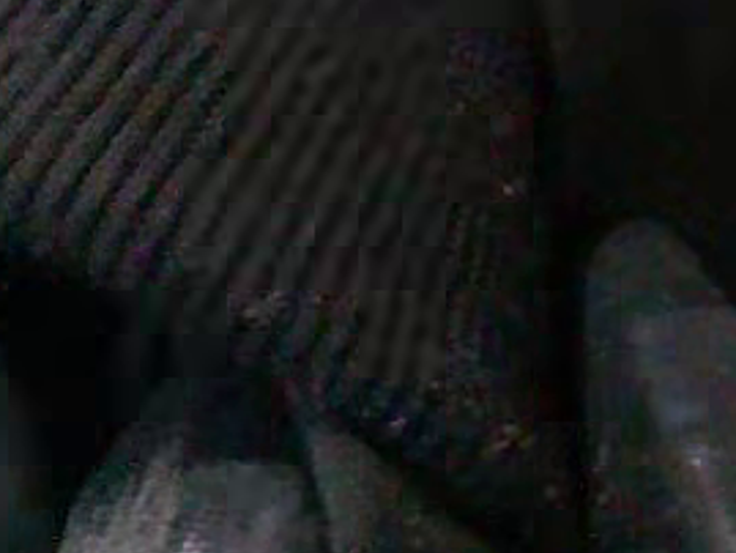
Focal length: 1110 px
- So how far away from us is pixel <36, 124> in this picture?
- 6.3 cm
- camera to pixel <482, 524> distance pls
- 6.6 cm
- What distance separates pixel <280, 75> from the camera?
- 6.8 cm
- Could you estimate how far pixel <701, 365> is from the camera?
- 6.8 cm
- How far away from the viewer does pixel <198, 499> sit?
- 6.1 cm
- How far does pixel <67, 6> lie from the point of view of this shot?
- 6.6 cm
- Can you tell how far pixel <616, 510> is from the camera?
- 6.6 cm
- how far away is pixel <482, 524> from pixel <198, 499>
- 1.7 cm
